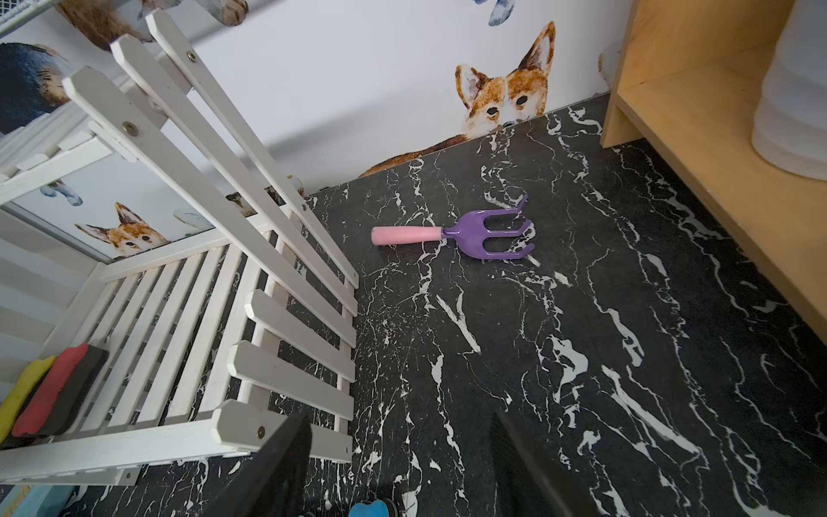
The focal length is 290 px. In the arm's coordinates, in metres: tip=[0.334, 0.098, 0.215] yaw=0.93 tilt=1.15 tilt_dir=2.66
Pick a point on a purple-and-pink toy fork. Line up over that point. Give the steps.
Purple-and-pink toy fork: at (469, 232)
Going straight down, the gripper lands at: (480, 475)
Offset right in the picture ≈ 0.025 m (as if seen from straight overhead; perspective puts the point's pixel left of the landing spot)
Offset up in the picture ≈ 0.239 m
Picture right, in the arm's axes = (cos(yaw), sin(yaw)) = (cos(0.93), sin(0.93)) = (0.598, 0.802)
Picture up, in the arm's axes = (-sin(yaw), cos(yaw)) = (-0.802, 0.598)
Move = offset right * picture right + offset up * picture up = 0.025 * (0.598, 0.802) + 0.239 * (-0.802, 0.598) = (-0.177, 0.163) m
New position = tip + move = (0.334, 0.098) + (-0.177, 0.163) = (0.157, 0.261) m
Distance to move = sqrt((-0.177)^2 + 0.163^2) = 0.241 m
Lined up before the move (within 0.02 m)? 0.241 >= 0.02, so no
